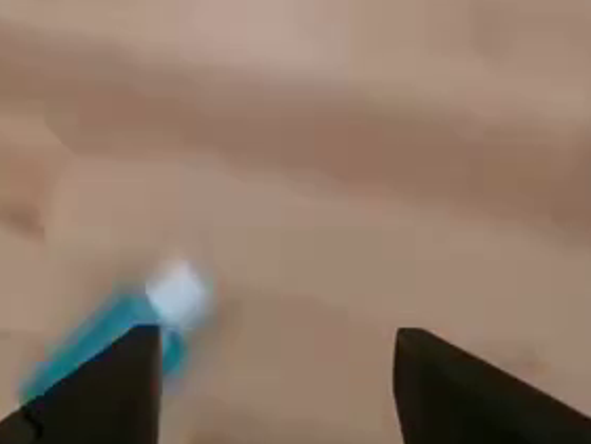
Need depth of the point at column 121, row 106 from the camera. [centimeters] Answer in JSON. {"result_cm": 26.8}
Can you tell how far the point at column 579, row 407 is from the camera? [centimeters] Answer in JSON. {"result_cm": 26.2}
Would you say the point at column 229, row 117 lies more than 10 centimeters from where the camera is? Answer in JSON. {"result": true}
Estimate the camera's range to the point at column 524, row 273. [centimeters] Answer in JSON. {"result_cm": 26.1}
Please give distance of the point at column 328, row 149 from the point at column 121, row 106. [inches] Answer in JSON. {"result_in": 3.3}
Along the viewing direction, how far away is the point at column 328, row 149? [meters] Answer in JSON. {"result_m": 0.264}
